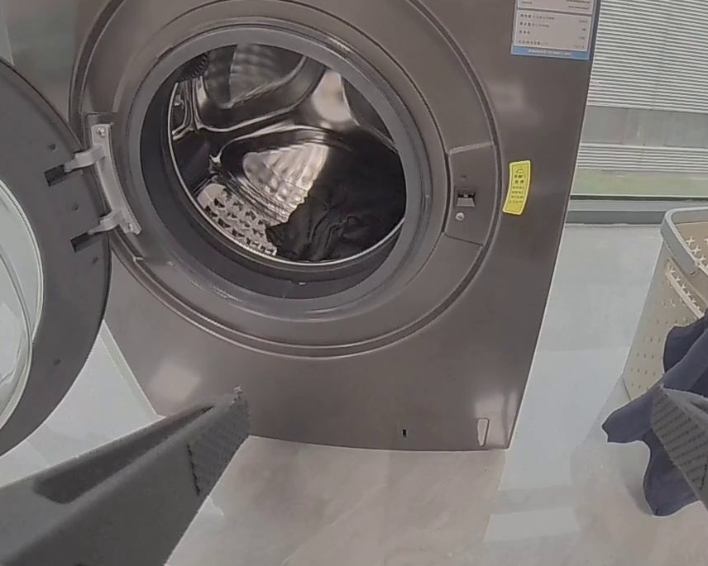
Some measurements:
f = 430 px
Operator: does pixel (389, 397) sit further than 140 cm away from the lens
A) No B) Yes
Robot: A
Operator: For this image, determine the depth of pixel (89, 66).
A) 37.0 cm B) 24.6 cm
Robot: A
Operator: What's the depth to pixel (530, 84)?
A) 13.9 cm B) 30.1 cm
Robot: B
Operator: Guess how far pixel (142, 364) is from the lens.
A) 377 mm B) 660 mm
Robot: B
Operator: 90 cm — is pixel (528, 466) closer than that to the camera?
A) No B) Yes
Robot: B
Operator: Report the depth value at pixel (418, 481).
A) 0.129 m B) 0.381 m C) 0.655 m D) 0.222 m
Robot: C
